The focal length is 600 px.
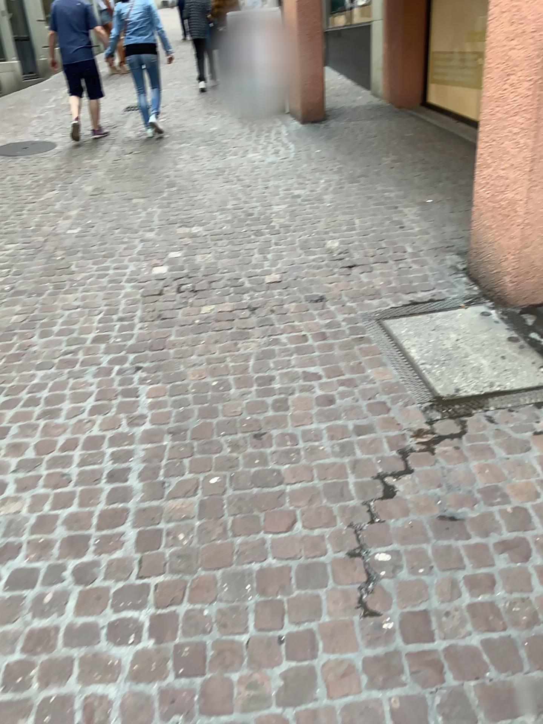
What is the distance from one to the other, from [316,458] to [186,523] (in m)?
0.53

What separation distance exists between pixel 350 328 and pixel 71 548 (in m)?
1.69

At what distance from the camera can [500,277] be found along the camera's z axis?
10.2 feet

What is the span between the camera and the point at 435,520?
1896 mm

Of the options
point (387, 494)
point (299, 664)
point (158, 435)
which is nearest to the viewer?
point (299, 664)

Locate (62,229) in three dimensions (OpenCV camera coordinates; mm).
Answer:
(-1603, -963, 4629)

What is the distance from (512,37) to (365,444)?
1.99 meters

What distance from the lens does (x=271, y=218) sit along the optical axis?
4.48m

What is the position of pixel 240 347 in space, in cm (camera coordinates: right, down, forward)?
(-15, -3, 292)

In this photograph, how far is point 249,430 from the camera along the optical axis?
2389mm

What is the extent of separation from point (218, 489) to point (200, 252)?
2.27 meters

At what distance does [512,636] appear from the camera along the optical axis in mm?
1542

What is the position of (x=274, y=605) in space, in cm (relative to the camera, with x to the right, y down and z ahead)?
(1, 70, 168)

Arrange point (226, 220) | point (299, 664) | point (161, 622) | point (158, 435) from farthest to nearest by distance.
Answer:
point (226, 220), point (158, 435), point (161, 622), point (299, 664)

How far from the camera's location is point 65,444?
238 cm

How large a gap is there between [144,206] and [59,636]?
3.86m

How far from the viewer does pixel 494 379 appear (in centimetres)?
255

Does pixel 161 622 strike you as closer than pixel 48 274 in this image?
Yes

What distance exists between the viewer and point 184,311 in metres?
3.31

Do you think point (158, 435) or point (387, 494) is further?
point (158, 435)

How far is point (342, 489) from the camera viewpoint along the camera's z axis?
206 centimetres

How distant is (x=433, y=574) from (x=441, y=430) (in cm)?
69
